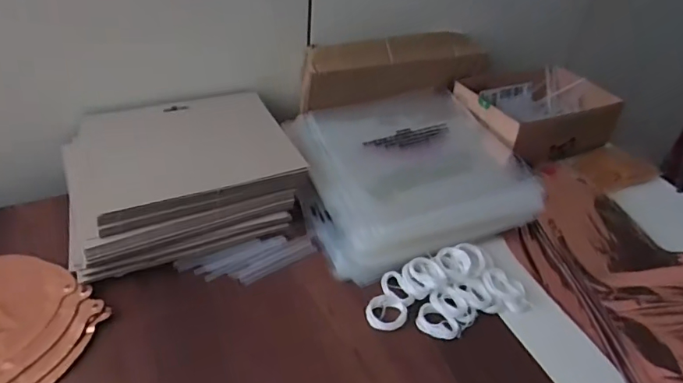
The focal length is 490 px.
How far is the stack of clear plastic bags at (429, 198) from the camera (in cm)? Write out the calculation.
Edge pixels: (327, 253), (533, 173)
Physical span ≈ 25.0 cm
Apparent span = √((533 − 327)² + (253 − 173)²) = 221 px
Distance from the camera = focal length × physical span / apparent span = 490 × 25.0 / 221 = 55.4 cm
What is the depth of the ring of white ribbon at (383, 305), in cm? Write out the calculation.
Edge pixels: (365, 312), (407, 312)
Physical span ≈ 3.8 cm
Apparent span = 407 − 365 = 42 px
Distance from the camera = focal length × physical span / apparent span = 490 × 3.8 / 42 = 44.3 cm
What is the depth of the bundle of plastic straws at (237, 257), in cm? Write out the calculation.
Edge pixels: (179, 271), (308, 235)
Physical span ≈ 12.7 cm
Apparent span = √((308 − 179)² + (271 − 235)²) = 134 px
Distance from the camera = focal length × physical span / apparent span = 490 × 12.7 / 134 = 46.4 cm
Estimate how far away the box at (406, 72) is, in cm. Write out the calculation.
Edge pixels: (301, 82), (485, 50)
Physical span ≈ 23.2 cm
Apparent span = √((485 − 301)² + (82 − 50)²) = 187 px
Distance from the camera = focal length × physical span / apparent span = 490 × 23.2 / 187 = 60.8 cm
